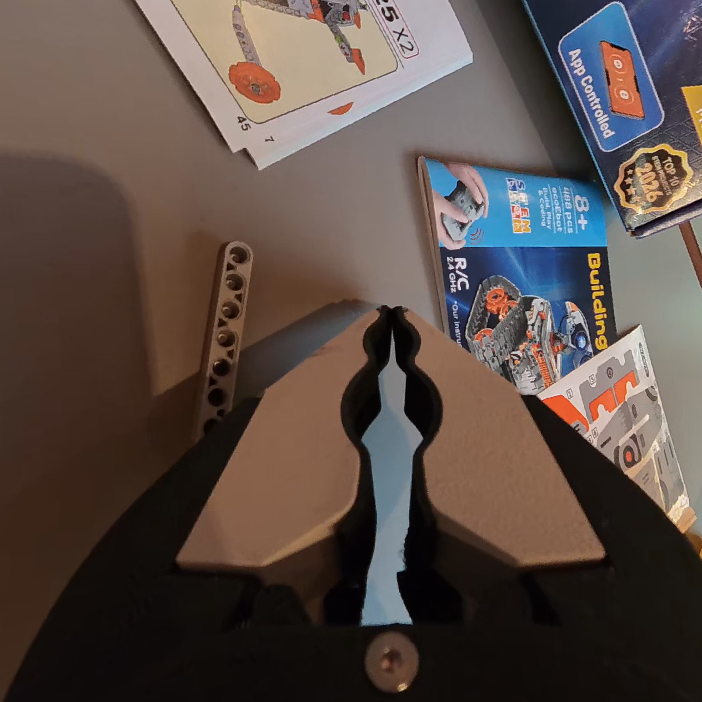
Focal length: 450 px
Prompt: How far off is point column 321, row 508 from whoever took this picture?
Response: Approximately 2.9 inches.

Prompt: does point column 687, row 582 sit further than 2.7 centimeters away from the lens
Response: Yes

